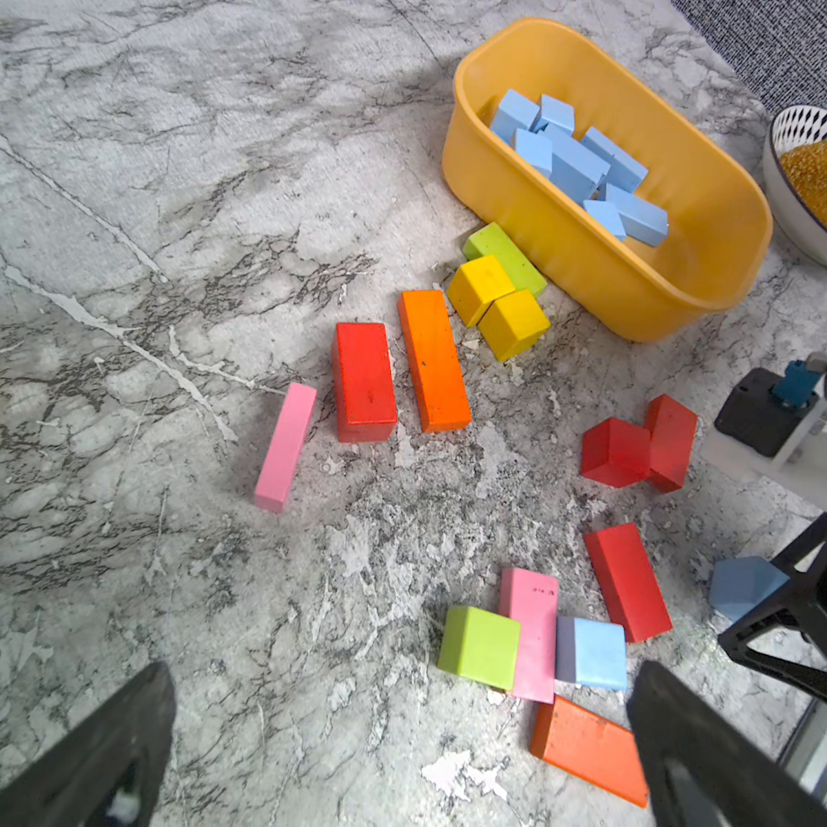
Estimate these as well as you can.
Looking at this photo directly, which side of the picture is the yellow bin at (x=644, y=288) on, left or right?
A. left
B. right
B.

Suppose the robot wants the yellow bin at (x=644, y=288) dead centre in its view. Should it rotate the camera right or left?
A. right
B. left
A.

